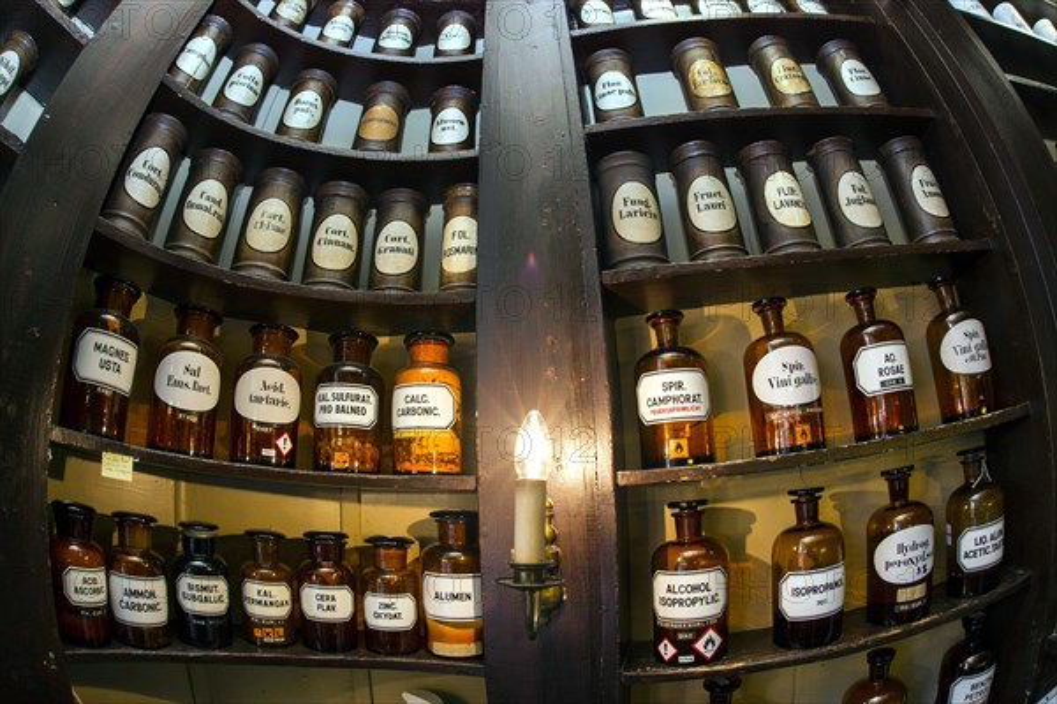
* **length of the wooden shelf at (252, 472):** 55 cm
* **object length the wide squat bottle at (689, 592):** 21 cm
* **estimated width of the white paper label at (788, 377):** 9 cm
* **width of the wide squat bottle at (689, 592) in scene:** 9 cm
